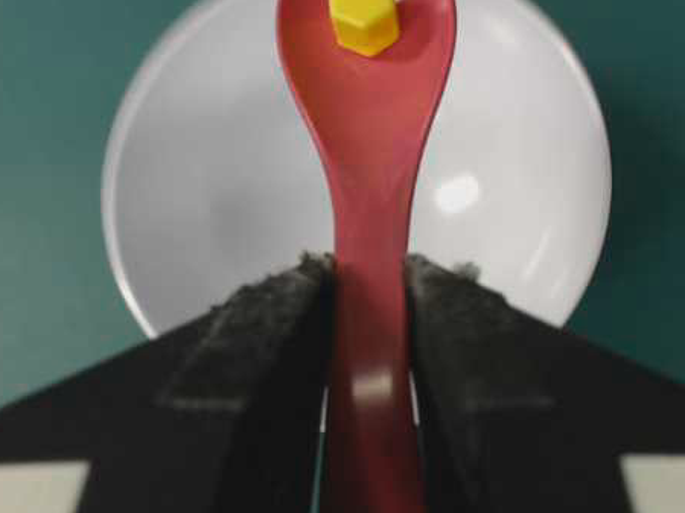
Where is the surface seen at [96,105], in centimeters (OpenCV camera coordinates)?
(-9.5, -5.9, 38.9)

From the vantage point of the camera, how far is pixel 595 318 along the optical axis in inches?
13.27

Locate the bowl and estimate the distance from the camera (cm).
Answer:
(515, 200), 32.5 cm

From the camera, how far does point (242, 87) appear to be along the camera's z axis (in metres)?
0.334

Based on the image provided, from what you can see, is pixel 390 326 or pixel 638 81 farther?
pixel 638 81

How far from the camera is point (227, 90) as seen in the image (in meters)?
0.332

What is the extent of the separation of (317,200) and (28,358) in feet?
0.394

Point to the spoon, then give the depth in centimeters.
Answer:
(366, 145), 16.9 centimeters

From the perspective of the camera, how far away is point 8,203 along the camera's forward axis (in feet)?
1.256

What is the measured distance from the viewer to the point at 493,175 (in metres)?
0.334

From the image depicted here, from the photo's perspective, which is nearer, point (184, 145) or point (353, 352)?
point (353, 352)

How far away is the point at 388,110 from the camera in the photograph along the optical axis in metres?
0.171

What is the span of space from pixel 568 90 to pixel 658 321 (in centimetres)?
8.9

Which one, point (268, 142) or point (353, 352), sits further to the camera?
point (268, 142)

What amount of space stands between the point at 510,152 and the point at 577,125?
0.035 m

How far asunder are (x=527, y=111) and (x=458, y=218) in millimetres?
45

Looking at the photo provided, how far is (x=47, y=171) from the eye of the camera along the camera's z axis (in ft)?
1.260

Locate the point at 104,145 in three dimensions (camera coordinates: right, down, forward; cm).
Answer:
(-9.1, -4.3, 38.3)

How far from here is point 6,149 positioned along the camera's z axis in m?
0.389
